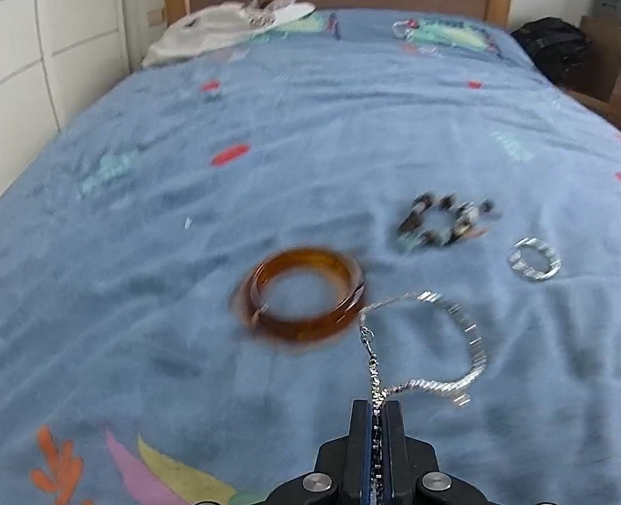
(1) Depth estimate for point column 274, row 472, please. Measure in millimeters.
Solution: That's 148 millimeters.
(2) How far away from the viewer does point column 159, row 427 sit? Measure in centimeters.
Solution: Roughly 16.7 centimeters.
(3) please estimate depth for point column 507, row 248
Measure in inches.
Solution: 9.8 inches or so.
